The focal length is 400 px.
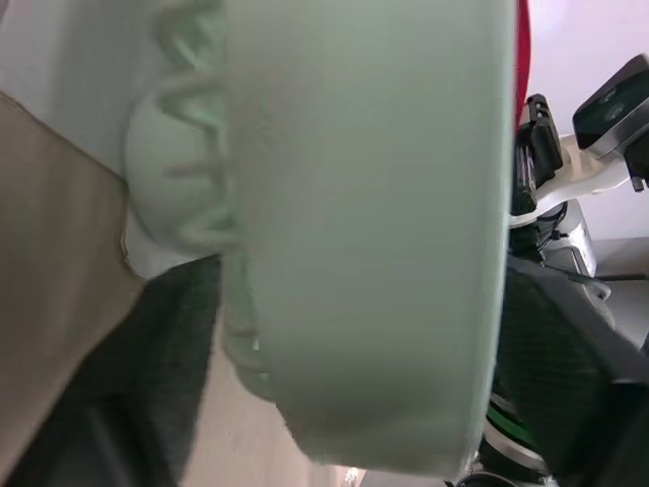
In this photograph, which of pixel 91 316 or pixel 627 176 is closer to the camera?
pixel 91 316

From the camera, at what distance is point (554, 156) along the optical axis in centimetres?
20.5

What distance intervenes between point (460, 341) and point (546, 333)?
21 mm

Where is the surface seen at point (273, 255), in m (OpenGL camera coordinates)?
(-0.008, -0.002, -0.063)

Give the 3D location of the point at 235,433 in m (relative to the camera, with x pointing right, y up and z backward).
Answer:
(-0.030, -0.065, -0.134)

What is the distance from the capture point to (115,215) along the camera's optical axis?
85mm

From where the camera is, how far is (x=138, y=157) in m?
0.09

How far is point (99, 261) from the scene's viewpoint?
3.16 inches

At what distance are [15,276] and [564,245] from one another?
9.81 inches

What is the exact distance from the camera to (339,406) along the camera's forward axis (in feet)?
0.22

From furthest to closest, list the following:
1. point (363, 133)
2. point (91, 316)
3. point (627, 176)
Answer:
point (627, 176) → point (91, 316) → point (363, 133)

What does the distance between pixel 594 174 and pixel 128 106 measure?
0.699 ft

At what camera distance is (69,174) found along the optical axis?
0.246 feet

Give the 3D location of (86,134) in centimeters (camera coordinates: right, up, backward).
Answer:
(-4.7, 2.1, -7.9)

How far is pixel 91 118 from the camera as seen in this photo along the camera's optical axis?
80 mm

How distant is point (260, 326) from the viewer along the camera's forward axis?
0.216 ft

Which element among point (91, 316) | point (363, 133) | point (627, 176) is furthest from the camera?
point (627, 176)

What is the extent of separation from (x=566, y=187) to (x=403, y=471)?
186mm

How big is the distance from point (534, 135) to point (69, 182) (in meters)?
0.20

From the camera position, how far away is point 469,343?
61 mm

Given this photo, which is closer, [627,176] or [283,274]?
[283,274]

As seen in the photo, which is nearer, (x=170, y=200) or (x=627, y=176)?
(x=170, y=200)
